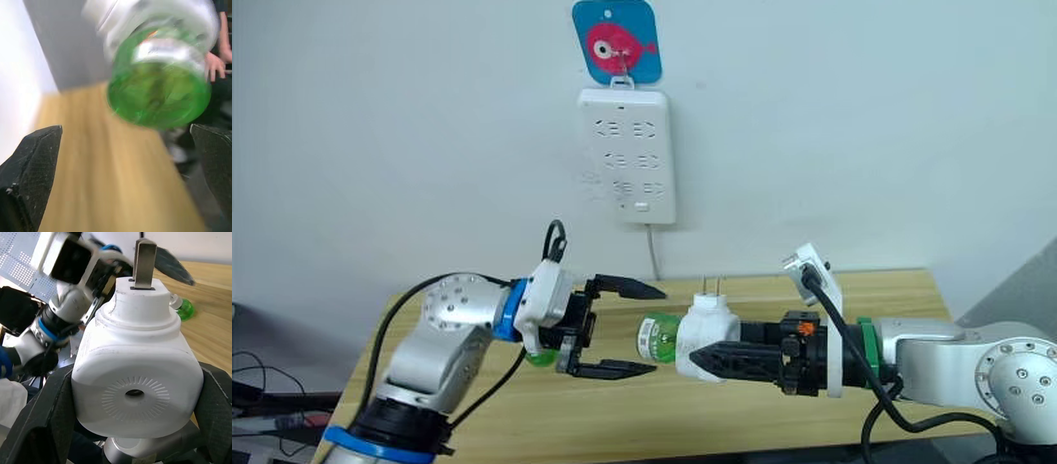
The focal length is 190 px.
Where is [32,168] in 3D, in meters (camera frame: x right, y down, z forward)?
(-0.029, 0.018, 0.065)

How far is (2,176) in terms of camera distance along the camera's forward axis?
0.059 metres

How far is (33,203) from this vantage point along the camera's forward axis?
65 millimetres

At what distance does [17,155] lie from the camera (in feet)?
0.219

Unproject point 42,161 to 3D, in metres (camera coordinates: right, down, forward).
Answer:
(-0.029, 0.018, 0.074)

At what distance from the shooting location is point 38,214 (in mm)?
68

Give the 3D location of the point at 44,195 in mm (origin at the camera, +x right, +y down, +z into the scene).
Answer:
(-28, 31, 74)

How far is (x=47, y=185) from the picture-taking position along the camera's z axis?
77 mm

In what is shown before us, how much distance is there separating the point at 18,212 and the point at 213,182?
78 mm

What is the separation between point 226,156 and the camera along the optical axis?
7.4cm

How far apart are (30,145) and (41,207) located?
0.079 ft

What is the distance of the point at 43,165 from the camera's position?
7.4 cm

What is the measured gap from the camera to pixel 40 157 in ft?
0.236

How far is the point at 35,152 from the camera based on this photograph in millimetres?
69
